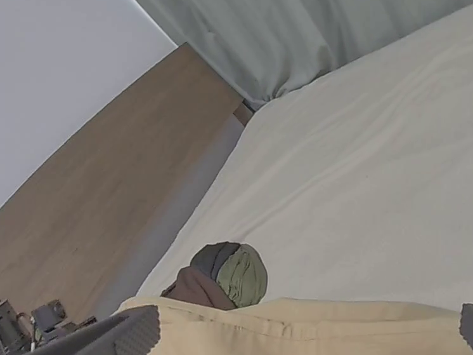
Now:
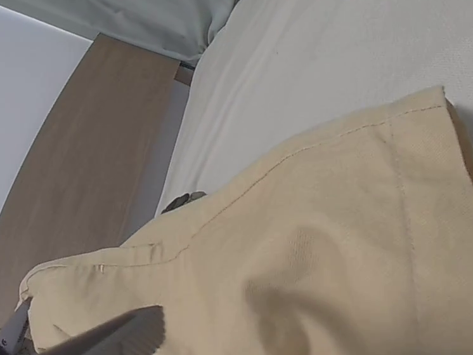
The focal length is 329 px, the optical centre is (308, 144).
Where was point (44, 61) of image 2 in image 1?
[127, 43]
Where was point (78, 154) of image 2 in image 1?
[129, 145]
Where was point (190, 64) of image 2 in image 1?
[251, 106]
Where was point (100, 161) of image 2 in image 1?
[145, 161]
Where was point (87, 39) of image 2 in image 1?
[173, 42]
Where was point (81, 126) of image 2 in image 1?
[140, 122]
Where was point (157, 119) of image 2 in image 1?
[206, 144]
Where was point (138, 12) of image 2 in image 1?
[228, 42]
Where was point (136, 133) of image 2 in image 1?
[185, 148]
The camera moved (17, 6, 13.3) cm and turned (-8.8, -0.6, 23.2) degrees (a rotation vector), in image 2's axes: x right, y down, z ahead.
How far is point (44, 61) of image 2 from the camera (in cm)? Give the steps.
In image 1: (127, 43)
Lens distortion: too large to triangulate
Depth by eye ≈ 112.1 cm
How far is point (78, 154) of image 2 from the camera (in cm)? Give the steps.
In image 1: (129, 145)
Lens distortion: too large to triangulate
Depth by eye ≈ 98.6 cm
